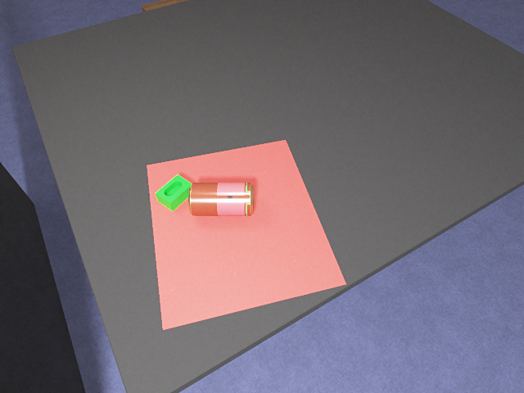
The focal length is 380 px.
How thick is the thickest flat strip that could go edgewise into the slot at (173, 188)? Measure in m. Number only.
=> 0.022
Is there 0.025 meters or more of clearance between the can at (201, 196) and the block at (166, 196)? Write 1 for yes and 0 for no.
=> 0
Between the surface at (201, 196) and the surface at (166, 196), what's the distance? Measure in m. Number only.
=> 0.088
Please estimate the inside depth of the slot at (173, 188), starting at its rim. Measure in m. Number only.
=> 0.014
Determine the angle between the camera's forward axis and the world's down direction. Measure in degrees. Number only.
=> 37
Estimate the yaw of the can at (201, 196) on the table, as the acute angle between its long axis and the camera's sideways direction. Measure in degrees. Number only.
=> 0
